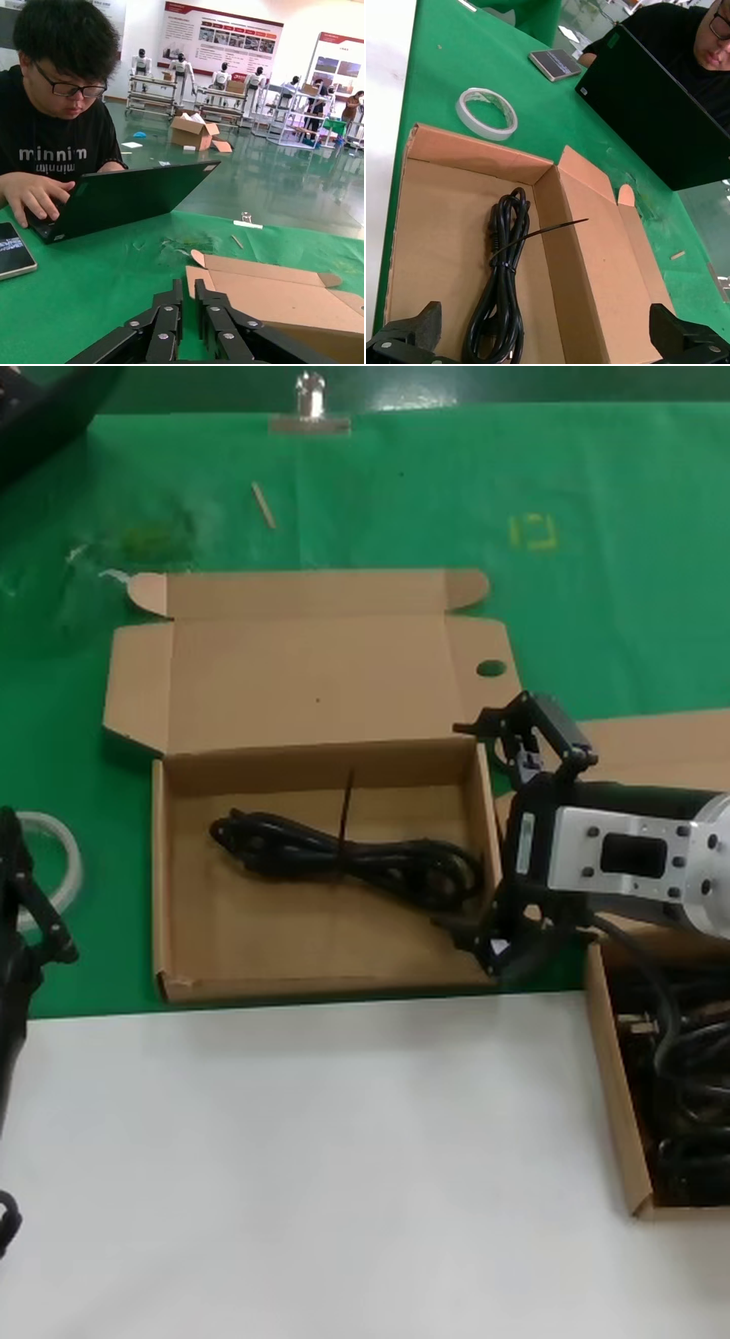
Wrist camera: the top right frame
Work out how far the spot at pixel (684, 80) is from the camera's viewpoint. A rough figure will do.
0.79 m.
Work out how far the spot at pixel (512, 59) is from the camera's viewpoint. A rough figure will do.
0.58 m.
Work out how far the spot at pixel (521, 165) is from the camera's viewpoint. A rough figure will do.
0.37 m.
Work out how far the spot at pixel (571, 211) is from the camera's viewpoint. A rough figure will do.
0.36 m.
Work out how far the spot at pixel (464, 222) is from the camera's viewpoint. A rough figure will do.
0.32 m.
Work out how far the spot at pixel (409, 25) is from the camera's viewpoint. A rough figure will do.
0.44 m.
